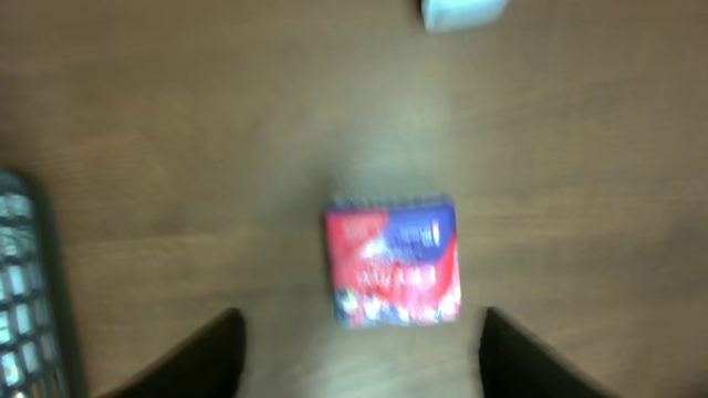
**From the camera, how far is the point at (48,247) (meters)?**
0.391 m

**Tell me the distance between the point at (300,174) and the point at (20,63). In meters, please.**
0.338 m

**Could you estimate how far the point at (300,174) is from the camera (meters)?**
0.411 m

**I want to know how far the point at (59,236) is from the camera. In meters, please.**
0.405 m

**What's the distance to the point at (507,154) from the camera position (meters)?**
0.416 m

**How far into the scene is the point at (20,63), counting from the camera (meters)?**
0.401 m

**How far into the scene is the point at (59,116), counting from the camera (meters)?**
0.403 m

